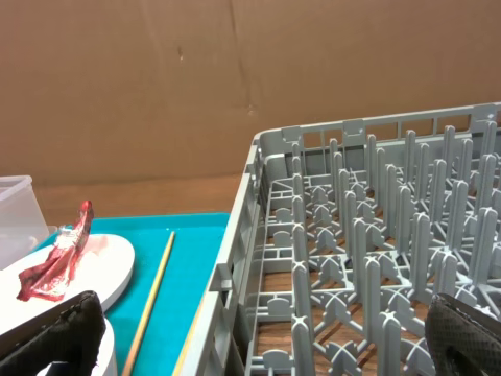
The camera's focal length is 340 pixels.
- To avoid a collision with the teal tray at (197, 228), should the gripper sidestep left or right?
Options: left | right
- right
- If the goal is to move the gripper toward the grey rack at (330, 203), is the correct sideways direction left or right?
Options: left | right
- right
